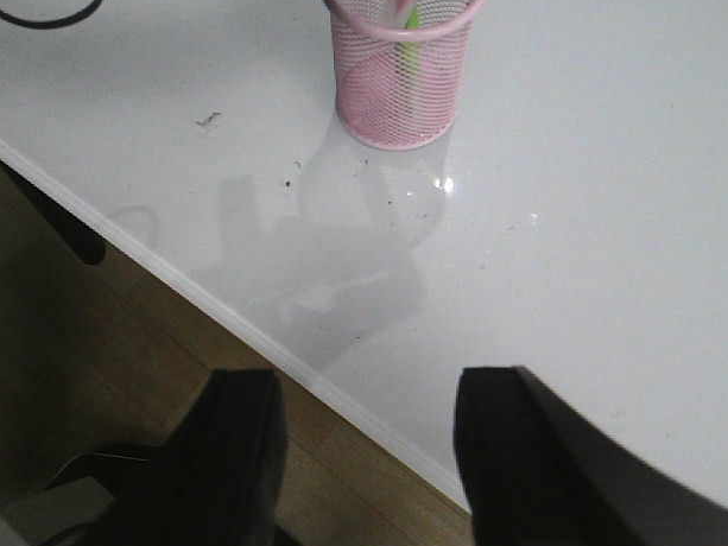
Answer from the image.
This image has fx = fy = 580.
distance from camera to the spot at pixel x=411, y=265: 34 centimeters.
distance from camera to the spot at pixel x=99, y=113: 39 centimeters.
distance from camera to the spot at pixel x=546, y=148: 38 centimeters.
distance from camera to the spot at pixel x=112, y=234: 35 centimeters.
